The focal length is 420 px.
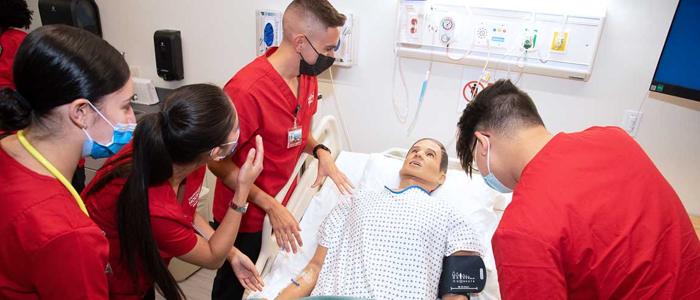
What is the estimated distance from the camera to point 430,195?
85.0 inches

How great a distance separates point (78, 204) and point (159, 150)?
0.23 metres

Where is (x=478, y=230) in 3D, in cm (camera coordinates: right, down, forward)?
(61, 38, 202)

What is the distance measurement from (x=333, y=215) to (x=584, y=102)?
1451 mm

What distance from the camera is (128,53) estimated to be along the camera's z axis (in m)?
2.96

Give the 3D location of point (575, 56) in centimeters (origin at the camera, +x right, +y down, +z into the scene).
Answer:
(112, -47, 209)

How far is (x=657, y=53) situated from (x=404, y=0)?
1.25 metres

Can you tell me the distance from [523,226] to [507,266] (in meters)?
0.10

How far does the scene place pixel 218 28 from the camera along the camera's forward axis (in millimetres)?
2678

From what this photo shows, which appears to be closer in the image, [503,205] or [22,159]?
[22,159]

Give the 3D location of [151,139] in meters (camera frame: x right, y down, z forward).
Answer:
(-0.51, -0.03, 1.08)

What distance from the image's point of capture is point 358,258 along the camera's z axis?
1699 mm

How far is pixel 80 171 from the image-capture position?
2465mm

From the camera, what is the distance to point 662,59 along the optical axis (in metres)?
1.89

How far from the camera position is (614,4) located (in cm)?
202

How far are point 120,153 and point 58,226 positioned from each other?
39 centimetres

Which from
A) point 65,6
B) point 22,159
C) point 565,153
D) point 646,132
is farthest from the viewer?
point 65,6

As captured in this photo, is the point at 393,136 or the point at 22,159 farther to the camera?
the point at 393,136

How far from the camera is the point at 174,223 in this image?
1206 mm

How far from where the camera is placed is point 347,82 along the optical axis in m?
2.55

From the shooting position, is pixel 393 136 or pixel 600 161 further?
pixel 393 136

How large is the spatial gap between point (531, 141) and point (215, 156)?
92cm

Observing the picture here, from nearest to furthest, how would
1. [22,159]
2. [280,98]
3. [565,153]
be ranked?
1. [22,159]
2. [565,153]
3. [280,98]
